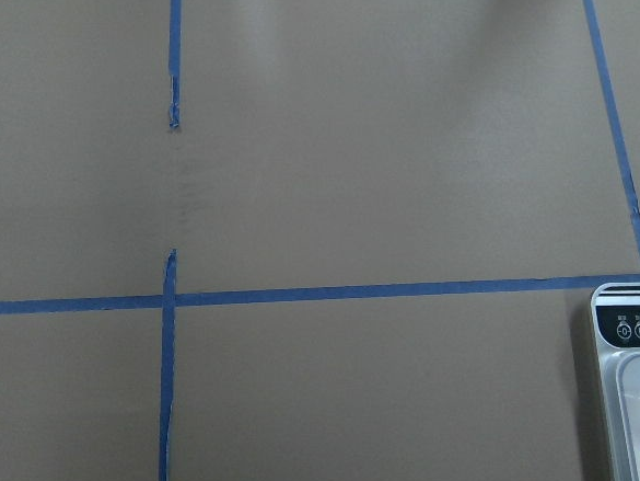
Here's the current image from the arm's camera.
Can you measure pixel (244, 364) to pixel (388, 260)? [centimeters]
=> 14.3
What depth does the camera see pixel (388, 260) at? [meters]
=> 0.421
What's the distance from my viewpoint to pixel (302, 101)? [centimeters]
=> 45.4
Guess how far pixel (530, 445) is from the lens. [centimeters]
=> 38.9
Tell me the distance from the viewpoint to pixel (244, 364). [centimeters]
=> 39.5
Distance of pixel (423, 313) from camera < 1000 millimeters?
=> yes
